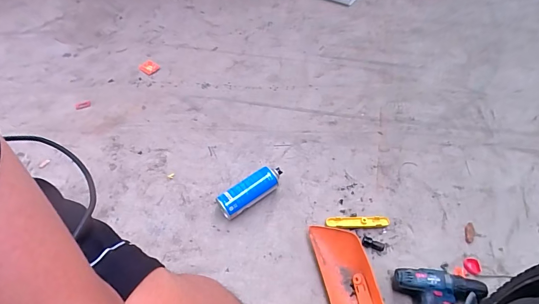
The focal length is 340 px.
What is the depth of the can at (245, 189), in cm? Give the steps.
Edges: (221, 210), (281, 169)
Physical span ≈ 18.3 cm
Span in pixels = √((281 - 221)² + (210 - 169)²) = 73 px
Depth = focal length · physical span / span in pixels = 340 · 18.3 / 73 = 85.2 cm
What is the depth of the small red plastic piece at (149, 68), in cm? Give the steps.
Edges: (142, 63), (156, 72)
Physical span ≈ 5.7 cm
Span in pixels = √((156 - 142)² + (72 - 63)²) = 17 px
Depth = focal length · physical span / span in pixels = 340 · 5.7 / 17 = 114.0 cm
